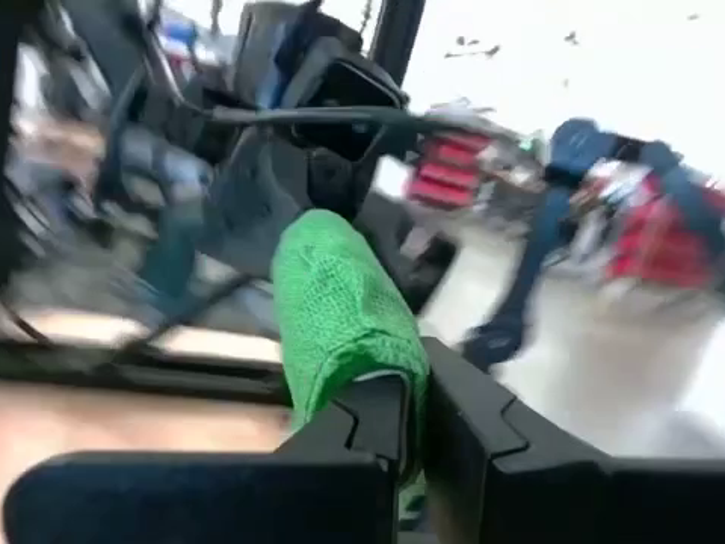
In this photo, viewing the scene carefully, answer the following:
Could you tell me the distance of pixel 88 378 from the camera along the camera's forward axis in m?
0.53

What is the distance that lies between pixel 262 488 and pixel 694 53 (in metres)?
3.50

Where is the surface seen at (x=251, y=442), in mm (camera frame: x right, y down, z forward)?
(-120, 184, 526)

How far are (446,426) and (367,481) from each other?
1.69 inches

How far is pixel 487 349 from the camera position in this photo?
0.65 metres

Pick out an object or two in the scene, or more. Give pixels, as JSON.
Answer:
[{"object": "cloth", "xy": [340, 321]}]

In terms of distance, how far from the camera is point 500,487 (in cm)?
5.5

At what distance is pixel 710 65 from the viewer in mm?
2748

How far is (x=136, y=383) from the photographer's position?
0.54 meters

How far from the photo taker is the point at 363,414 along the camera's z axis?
0.07m

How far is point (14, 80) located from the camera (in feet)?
1.31

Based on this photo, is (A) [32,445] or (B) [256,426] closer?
(A) [32,445]

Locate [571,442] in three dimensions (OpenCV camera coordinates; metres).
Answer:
(0.026, 0.021, 0.062)

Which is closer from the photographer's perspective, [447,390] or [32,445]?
[447,390]

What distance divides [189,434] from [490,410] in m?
0.51

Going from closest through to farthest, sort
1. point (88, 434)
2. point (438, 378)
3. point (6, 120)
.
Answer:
point (438, 378)
point (6, 120)
point (88, 434)

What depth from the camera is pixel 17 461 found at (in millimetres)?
417

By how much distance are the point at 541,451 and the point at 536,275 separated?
589 millimetres
